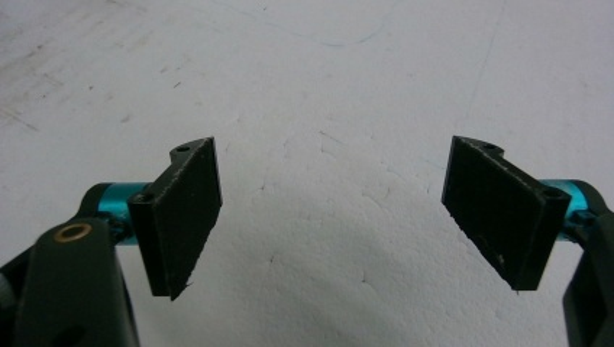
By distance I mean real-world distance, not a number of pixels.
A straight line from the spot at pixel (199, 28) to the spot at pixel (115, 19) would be 5.3cm long.
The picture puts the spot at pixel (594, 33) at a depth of 22.7cm.
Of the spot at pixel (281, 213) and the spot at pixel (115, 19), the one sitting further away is the spot at pixel (115, 19).
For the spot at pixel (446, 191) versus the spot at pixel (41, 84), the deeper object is the spot at pixel (41, 84).
